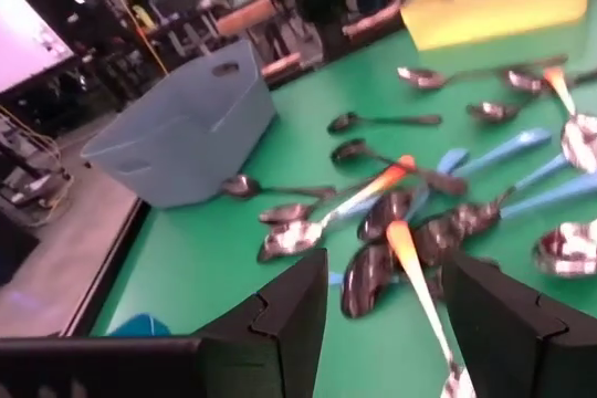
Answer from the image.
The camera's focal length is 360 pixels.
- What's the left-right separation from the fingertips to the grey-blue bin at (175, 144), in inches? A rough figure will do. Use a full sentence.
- The off-center distance of the grey-blue bin at (175, 144) from the gripper centerline is 9 inches to the left.
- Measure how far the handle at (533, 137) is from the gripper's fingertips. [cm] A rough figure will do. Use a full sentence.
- Measured at the fingertips, my distance to the handle at (533, 137) is 28 centimeters.
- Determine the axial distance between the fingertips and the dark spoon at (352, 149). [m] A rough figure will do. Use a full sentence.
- Along where the gripper points, the separation between its tips and the dark spoon at (352, 149) is 0.32 meters.
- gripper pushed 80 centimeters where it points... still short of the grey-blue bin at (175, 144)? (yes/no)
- no
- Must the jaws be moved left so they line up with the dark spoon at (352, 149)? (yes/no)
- yes
